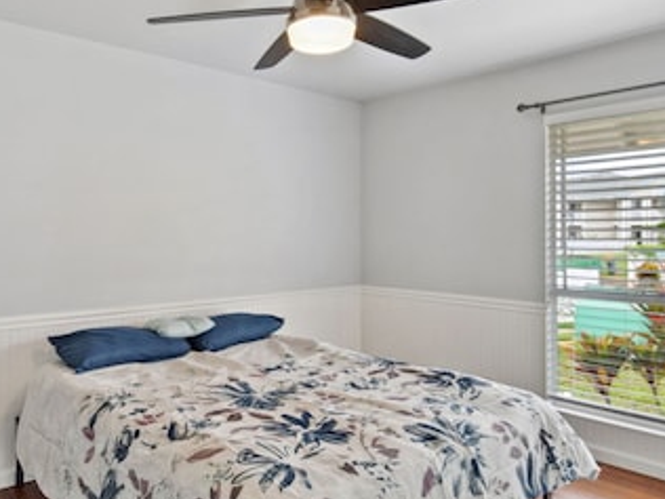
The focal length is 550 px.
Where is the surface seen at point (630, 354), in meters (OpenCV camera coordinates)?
(1.72, 0.60, 3.50)

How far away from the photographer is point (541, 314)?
12.3ft

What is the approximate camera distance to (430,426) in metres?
2.06

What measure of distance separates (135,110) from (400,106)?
2.12 metres

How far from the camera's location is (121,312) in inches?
129

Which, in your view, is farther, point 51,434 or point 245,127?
point 245,127

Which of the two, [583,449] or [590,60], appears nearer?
[583,449]

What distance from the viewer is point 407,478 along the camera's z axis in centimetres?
179

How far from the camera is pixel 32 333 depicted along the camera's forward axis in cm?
291

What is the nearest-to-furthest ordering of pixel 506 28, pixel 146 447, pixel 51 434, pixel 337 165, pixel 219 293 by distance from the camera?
pixel 146 447
pixel 51 434
pixel 506 28
pixel 219 293
pixel 337 165

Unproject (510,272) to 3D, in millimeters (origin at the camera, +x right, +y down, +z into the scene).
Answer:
(1173, 143, 3904)

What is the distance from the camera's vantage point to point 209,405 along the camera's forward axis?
2.21 m

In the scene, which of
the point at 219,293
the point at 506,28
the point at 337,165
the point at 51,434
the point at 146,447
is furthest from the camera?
the point at 337,165

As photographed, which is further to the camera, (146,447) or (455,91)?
(455,91)

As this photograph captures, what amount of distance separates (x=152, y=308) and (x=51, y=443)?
1.17 m

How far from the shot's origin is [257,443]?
1847 millimetres

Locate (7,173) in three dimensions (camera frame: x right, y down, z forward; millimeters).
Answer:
(-1746, -408, 2781)

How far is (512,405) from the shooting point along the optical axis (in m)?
2.37

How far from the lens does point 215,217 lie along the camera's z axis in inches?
148

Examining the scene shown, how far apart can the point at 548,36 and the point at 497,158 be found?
2.98 feet

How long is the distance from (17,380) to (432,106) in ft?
10.9

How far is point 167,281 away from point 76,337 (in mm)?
818

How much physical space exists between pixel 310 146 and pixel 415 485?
3033mm
